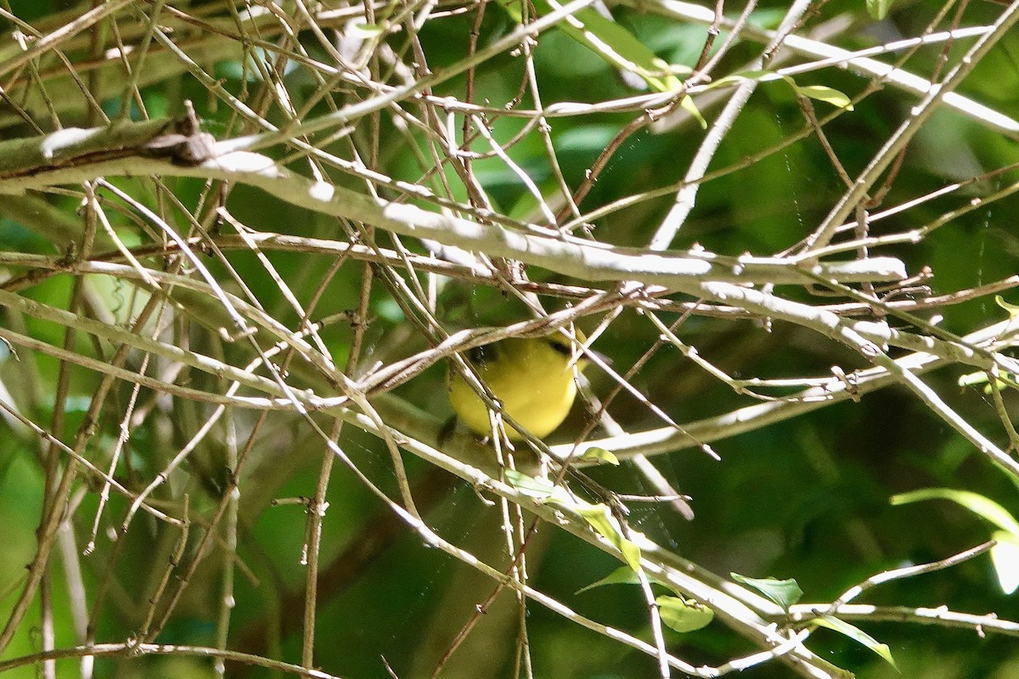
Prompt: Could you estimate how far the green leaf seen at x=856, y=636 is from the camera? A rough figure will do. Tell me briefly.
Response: The estimated depth of the green leaf seen at x=856, y=636 from the camera is 21 in.

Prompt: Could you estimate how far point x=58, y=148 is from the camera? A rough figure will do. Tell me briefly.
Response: Point x=58, y=148 is at a depth of 17 in.

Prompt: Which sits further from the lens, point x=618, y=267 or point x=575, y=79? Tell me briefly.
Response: Seen from the camera, of point x=575, y=79 and point x=618, y=267 the further one is point x=575, y=79.

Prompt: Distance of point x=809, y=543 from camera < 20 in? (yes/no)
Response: no

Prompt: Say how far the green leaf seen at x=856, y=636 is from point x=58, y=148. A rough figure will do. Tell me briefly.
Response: Straight-line distance, the green leaf seen at x=856, y=636 to point x=58, y=148: 14 in.

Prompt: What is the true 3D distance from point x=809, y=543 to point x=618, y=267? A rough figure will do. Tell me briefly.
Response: Straight-line distance, point x=809, y=543 to point x=618, y=267: 16 in.

